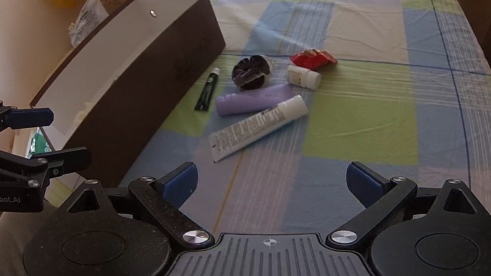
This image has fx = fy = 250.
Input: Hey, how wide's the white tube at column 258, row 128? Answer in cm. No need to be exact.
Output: It measures about 3 cm.
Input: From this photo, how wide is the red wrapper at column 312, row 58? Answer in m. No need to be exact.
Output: I'd say 0.03 m.
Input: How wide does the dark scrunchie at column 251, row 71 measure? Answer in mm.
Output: Around 63 mm, I'd say.
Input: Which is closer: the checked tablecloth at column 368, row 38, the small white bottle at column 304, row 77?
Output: Closer: the small white bottle
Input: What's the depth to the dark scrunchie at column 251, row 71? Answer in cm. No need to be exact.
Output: About 37 cm.
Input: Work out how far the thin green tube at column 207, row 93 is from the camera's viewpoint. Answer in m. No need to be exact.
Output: 0.40 m or so.
